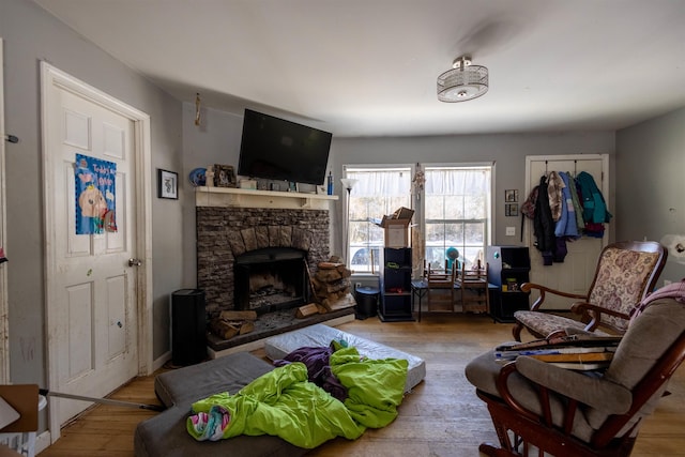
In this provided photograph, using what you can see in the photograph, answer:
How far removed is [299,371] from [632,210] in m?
4.43

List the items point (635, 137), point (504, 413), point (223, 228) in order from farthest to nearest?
point (635, 137) → point (223, 228) → point (504, 413)

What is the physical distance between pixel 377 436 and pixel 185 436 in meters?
1.02

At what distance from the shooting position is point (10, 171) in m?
1.41

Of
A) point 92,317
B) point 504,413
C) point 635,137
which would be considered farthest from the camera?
point 635,137

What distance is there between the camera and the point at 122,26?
5.61ft

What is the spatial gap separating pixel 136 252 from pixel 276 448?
1840mm

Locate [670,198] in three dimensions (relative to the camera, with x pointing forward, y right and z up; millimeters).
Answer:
(3092, 3575, 327)

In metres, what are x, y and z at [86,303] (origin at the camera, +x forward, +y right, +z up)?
(1.88, -1.70, -0.50)

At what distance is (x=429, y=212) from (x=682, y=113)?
8.84 ft

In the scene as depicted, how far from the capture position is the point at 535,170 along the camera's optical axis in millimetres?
3840

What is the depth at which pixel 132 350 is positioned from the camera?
2.26 meters

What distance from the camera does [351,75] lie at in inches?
89.5

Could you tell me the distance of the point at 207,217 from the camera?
2840 mm

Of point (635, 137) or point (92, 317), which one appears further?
point (635, 137)

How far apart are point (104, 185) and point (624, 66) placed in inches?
155

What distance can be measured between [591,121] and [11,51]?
16.5 ft

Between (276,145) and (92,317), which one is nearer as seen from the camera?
(92,317)

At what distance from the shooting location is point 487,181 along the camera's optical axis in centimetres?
392

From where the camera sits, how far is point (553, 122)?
3.40 meters

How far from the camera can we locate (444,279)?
3586 millimetres

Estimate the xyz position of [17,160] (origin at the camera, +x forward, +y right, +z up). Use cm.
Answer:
(145, -166, 35)

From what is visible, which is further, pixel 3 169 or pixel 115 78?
pixel 115 78
